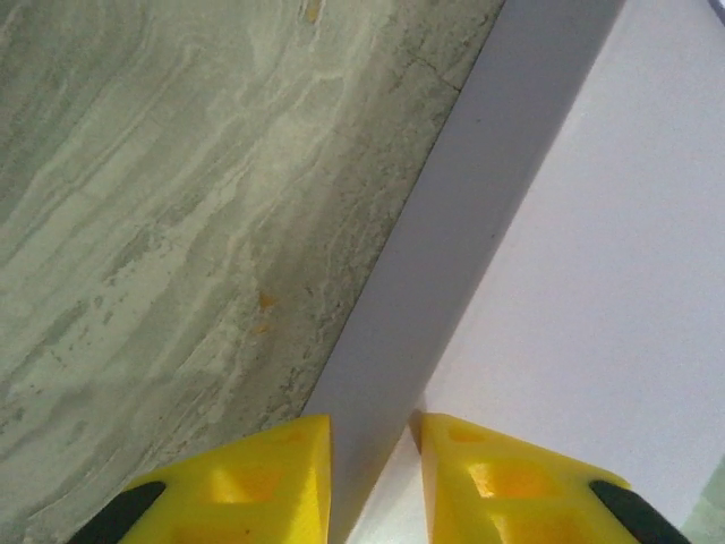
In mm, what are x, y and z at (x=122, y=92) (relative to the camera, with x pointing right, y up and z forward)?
(-48, 36, 87)

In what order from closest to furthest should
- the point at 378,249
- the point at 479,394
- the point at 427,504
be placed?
1. the point at 427,504
2. the point at 479,394
3. the point at 378,249

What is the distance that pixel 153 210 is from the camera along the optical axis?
95mm

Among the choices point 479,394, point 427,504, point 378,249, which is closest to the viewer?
point 427,504

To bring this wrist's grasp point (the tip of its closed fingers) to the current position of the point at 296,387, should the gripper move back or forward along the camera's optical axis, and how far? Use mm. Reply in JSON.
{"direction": "forward", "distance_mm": 31}

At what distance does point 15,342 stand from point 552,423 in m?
0.13

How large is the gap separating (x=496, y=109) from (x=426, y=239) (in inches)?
1.36

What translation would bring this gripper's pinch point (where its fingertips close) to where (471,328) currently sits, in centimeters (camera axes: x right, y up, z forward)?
(2.0, 2.3, 0.0)

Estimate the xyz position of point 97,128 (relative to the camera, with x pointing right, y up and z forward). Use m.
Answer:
(-0.053, 0.028, 0.087)

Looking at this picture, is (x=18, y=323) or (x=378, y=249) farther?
(x=378, y=249)

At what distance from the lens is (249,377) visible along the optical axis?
11.7 cm

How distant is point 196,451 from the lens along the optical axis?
0.12 metres

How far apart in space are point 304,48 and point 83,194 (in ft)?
0.18

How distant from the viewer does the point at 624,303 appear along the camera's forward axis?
0.12 metres

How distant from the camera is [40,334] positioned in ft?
0.31

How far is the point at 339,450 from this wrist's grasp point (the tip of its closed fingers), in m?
0.02

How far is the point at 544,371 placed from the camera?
10.8cm

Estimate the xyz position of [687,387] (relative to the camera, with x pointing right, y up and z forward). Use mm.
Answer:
(104, -37, 144)

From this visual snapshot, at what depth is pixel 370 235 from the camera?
0.12m

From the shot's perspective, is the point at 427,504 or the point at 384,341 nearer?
the point at 427,504

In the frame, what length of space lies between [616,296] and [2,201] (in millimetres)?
138

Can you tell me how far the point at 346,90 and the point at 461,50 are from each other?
34 millimetres

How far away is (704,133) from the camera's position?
108 millimetres

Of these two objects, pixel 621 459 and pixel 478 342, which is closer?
pixel 478 342

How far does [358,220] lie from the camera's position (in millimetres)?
117

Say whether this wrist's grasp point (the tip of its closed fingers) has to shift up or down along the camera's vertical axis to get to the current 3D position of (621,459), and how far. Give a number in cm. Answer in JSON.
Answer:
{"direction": "down", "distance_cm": 2.4}
